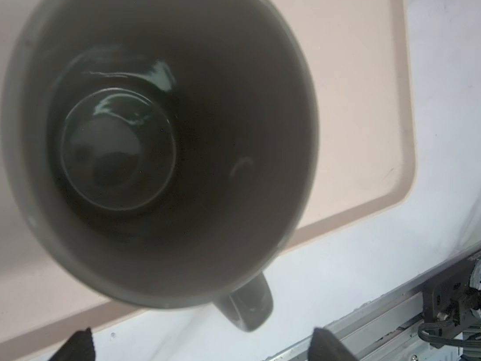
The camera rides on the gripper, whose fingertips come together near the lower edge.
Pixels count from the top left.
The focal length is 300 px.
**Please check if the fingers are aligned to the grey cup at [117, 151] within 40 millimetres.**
no

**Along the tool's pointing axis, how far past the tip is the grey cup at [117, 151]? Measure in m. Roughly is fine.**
0.09 metres

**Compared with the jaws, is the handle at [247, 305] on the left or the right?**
right

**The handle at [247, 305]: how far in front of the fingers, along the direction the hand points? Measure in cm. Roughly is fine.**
1 centimetre

